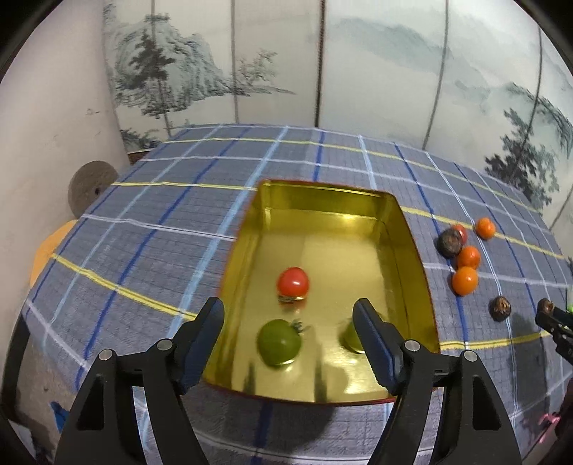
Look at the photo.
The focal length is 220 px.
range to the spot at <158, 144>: 48.2 inches
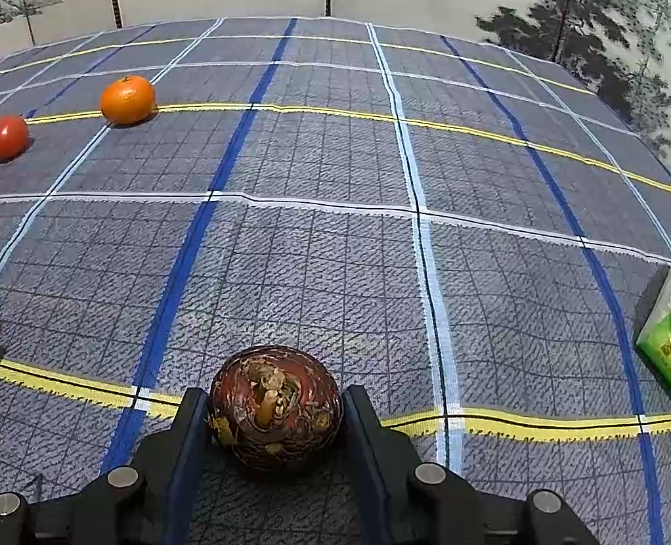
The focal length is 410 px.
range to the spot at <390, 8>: 28.4 inches
